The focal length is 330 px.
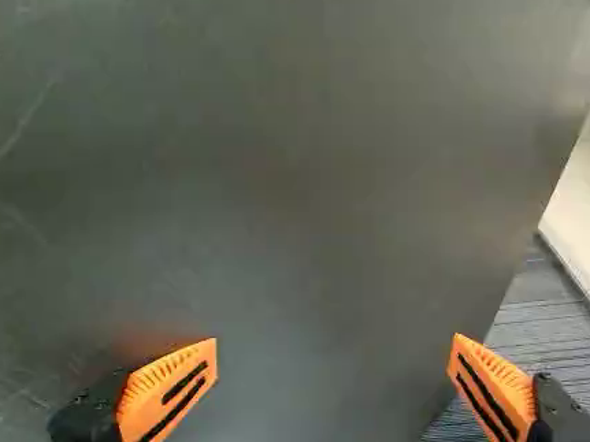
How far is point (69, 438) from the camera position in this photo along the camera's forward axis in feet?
0.328

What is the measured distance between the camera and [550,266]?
1.164m

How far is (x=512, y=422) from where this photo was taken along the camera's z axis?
10.6 centimetres

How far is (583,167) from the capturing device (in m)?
1.137

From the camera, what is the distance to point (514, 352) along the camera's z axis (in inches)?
36.96

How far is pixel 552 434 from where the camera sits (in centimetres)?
9.4

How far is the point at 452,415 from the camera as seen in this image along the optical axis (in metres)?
0.836

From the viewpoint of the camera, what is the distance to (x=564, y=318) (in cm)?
99.3

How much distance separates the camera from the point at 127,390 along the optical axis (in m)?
0.128
